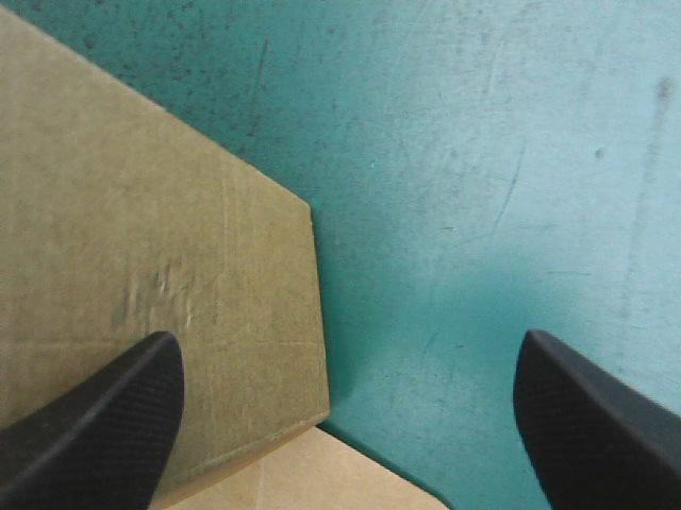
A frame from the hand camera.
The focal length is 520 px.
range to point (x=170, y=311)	137 millimeters.
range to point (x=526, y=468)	235 millimeters.
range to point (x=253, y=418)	171 millimeters.
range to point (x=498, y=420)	240 millimeters.
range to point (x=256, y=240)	196 millimeters.
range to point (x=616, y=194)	232 millimeters.
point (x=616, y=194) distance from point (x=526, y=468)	127 millimeters.
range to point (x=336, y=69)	274 millimeters.
